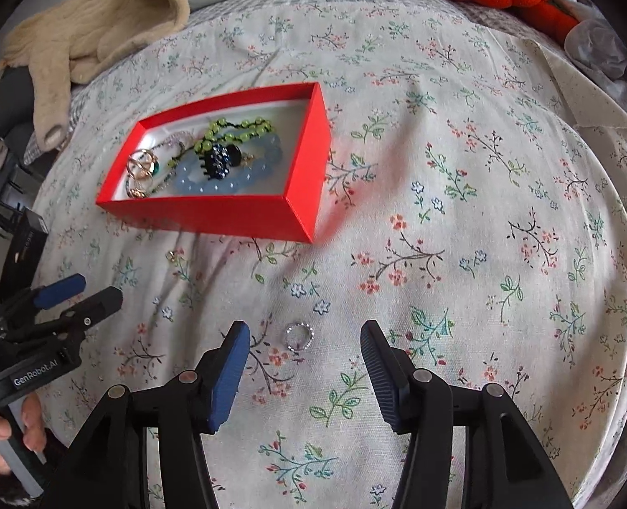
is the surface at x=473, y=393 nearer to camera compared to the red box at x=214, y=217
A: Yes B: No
A

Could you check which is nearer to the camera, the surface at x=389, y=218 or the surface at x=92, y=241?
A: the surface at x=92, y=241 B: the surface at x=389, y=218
B

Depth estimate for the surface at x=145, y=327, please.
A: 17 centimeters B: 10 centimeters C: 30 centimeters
A

